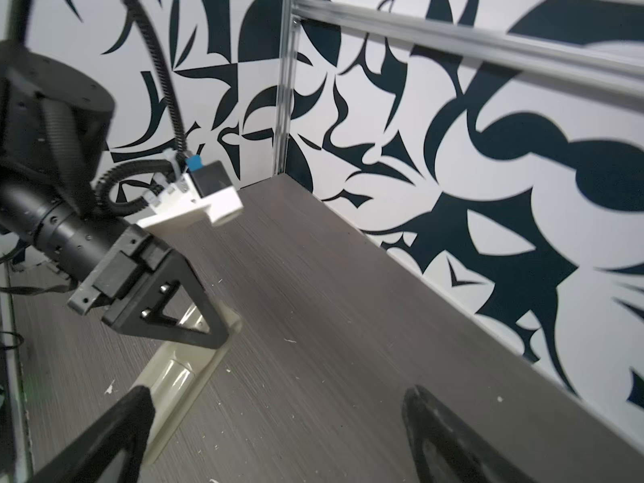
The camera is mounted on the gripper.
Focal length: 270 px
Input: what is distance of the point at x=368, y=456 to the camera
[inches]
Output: about 15.5 inches
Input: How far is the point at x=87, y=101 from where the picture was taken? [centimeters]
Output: about 15.8 centimeters
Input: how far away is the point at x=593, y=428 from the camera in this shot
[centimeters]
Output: about 50.8 centimeters
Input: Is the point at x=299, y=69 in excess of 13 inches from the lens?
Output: yes
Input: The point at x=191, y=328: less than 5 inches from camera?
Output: no
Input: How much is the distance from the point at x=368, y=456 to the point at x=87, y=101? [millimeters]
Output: about 493 millimeters
